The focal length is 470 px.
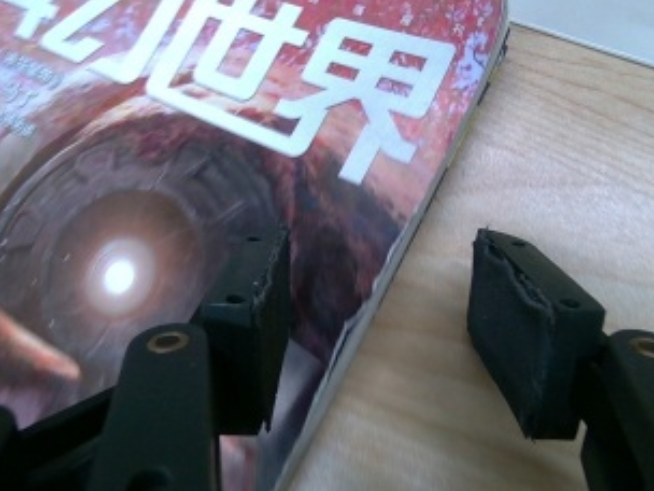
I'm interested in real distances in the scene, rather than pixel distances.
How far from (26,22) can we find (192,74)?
0.07 m

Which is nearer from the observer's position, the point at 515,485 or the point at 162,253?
the point at 515,485

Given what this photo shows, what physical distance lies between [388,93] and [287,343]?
2.83 inches

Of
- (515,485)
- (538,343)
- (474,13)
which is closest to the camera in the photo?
(538,343)

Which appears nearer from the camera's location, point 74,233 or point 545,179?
point 545,179

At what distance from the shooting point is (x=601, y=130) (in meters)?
0.11

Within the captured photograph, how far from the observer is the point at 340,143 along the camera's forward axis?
0.13m

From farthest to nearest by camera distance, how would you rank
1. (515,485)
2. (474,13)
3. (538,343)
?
1. (474,13)
2. (515,485)
3. (538,343)

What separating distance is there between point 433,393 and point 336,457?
1.12 inches

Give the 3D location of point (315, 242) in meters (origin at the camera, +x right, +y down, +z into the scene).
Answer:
(-0.003, -0.001, 0.114)

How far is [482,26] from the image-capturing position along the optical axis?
0.12m

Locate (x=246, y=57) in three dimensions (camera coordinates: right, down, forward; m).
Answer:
(-0.024, -0.056, 0.141)

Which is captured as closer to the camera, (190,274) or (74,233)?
(190,274)

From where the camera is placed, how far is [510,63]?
12.2cm

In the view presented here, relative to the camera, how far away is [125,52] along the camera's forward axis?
0.15m

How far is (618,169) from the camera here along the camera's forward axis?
111mm

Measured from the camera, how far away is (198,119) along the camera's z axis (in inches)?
5.53

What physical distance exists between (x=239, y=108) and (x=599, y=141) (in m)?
0.10

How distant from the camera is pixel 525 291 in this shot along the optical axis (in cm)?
7.6

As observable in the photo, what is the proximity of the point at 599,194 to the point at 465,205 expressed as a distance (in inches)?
1.25

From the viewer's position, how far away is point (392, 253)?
11.6 cm

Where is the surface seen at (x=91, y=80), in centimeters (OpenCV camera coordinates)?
(-7.6, -5.3, 15.3)
